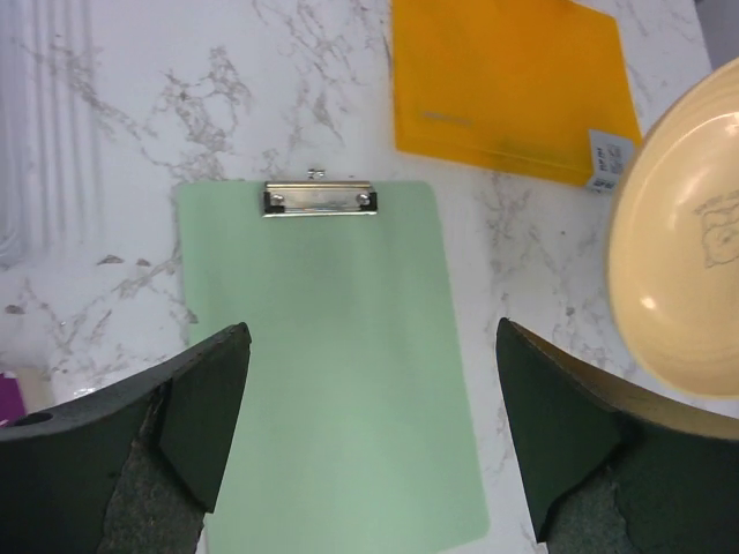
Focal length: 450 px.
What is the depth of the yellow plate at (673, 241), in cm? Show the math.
Real span ≈ 15.0 cm
Edge pixels: (672, 107), (672, 386)
Span in pixels = 386 − 107 = 279 px
Distance from the camera = focal length × real span / span in pixels = 450 × 15.0 / 279 = 24.2 cm
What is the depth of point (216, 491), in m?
0.119
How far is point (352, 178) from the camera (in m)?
0.390
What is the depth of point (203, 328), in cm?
32.1
